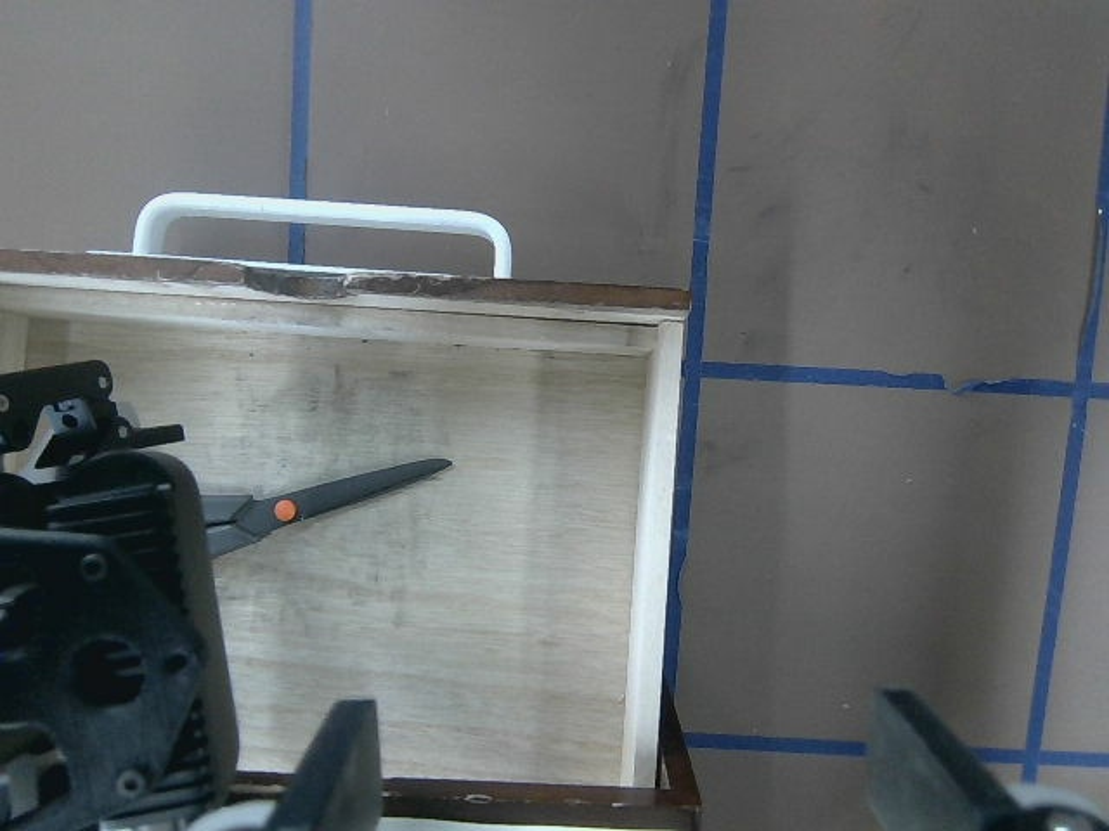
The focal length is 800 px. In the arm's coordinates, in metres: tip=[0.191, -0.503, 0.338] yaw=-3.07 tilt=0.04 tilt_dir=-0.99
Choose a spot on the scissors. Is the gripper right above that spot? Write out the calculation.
Scissors: at (236, 520)
Going straight down, the gripper lands at: (595, 514)
Gap right in the picture: about -0.163 m
Gap up in the picture: about 0.001 m
Picture right, in the arm's axes = (cos(yaw), sin(yaw)) = (cos(-3.07), sin(-3.07)) = (-0.997, -0.072)
Picture up, in the arm's axes = (-sin(yaw), cos(yaw)) = (0.072, -0.997)
Move = gap right * picture right + gap up * picture up = -0.163 * (-0.997, -0.072) + 0.001 * (0.072, -0.997) = (0.163, 0.011) m
New position = tip + move = (0.191, -0.503) + (0.163, 0.011) = (0.354, -0.492) m
Distance to move = sqrt(0.163^2 + 0.011^2) = 0.163 m
Lined up (within 0.02 m)? 0.163 >= 0.02, so no
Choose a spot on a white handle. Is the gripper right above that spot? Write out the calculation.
White handle: at (163, 208)
Going straight down, the gripper lands at: (595, 514)
Gap right in the picture: about -0.185 m
Gap up in the picture: about 0.140 m
Picture right, in the arm's axes = (cos(yaw), sin(yaw)) = (cos(-3.07), sin(-3.07)) = (-0.997, -0.072)
Picture up, in the arm's axes = (-sin(yaw), cos(yaw)) = (0.072, -0.997)
Move = gap right * picture right + gap up * picture up = -0.185 * (-0.997, -0.072) + 0.140 * (0.072, -0.997) = (0.195, -0.126) m
New position = tip + move = (0.191, -0.503) + (0.195, -0.126) = (0.386, -0.629) m
Distance to move = sqrt(0.195^2 + (-0.126)^2) = 0.232 m
Lined up (within 0.02 m)? 0.232 >= 0.02, so no
